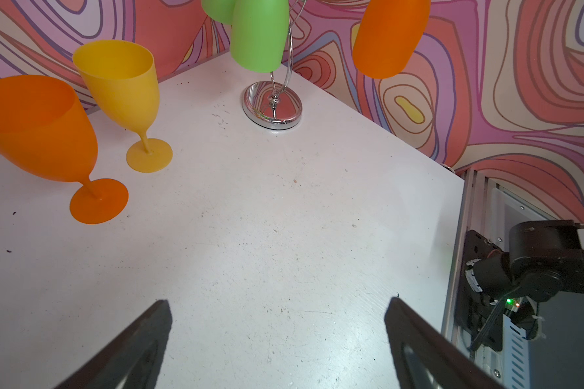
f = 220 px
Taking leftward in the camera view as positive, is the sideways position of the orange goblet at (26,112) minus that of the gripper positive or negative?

positive

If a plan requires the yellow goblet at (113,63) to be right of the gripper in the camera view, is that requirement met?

no

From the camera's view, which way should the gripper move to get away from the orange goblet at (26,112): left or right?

right

